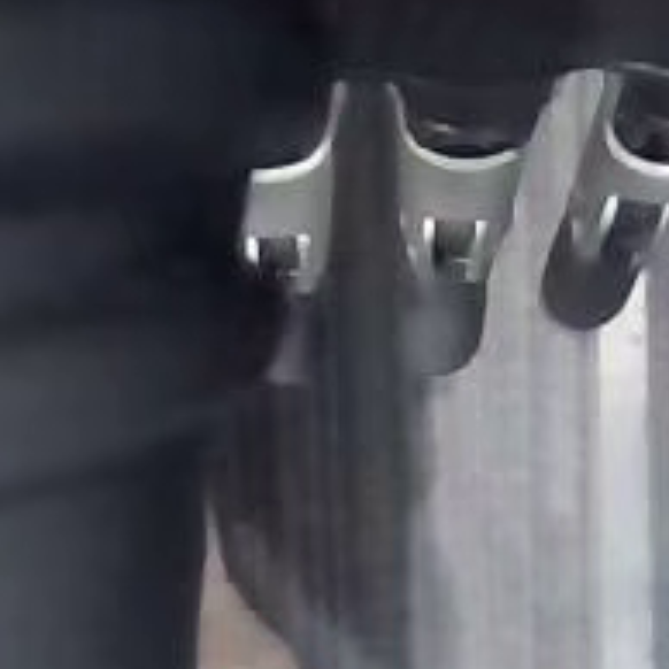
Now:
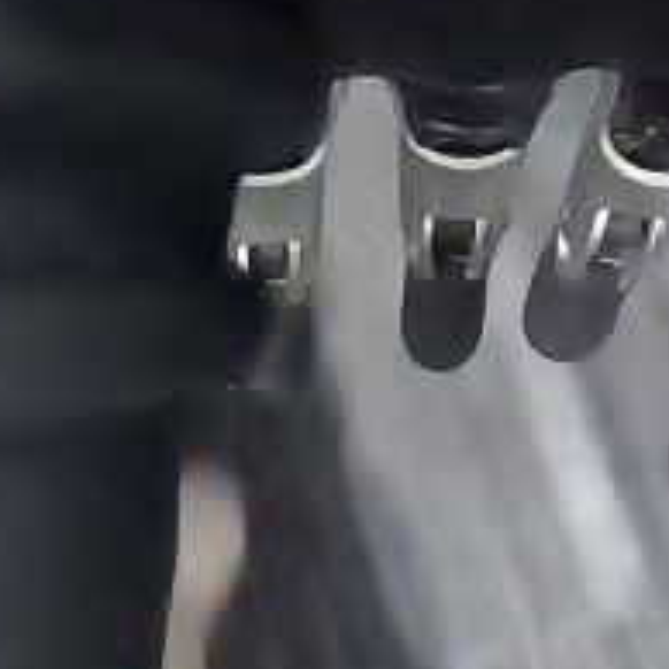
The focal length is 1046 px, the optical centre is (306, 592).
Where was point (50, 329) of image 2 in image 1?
on the gripper
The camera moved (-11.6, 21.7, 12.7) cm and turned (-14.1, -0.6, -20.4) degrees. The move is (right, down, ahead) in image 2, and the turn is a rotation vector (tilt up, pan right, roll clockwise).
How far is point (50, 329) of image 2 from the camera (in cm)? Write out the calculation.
Match in image 1: it moves with the camera, so can't triangulate
Depth ≈ 5.4 cm
